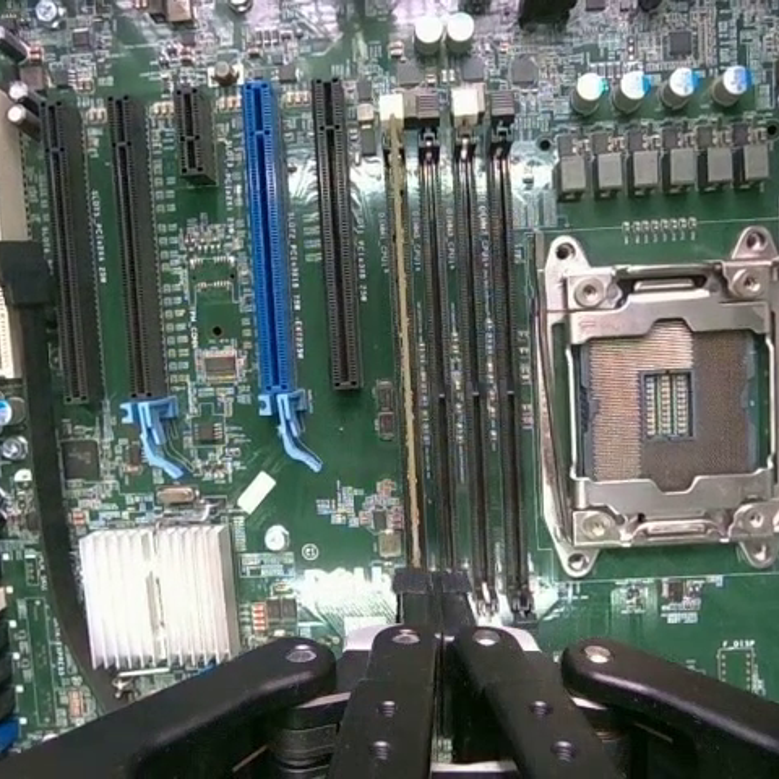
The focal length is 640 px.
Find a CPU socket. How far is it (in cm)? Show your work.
Position in the image: (666, 382)
Edge pixels: (660, 266), (674, 542)
Span in the image = sqrt((674 - 660)^2 + (542 - 266)^2) = 276 px
Actual span ≈ 8.3 cm
Depth = focal length * actual span / span in the image = 640 * 8.3 / 276 = 19.2 cm
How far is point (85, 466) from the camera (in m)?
0.203
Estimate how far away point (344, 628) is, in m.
0.202
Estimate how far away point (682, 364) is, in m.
0.190
